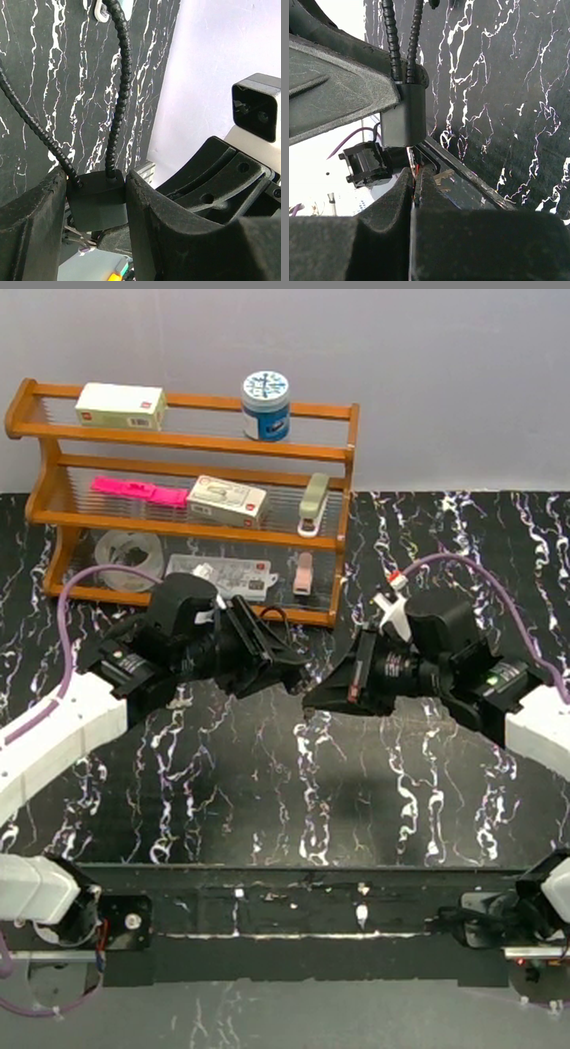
What's the z-distance of the point at (71, 94) from the camera (metres)? No need to be exact.
Answer: 0.38 metres.
Please report the distance between the lens and the point at (251, 189). I need it in metres. No need to be exact.
Answer: 0.18 metres.
How far is the point at (251, 189) from the point at (210, 41) (metres)? No need to be exact.
Answer: 0.55 metres.
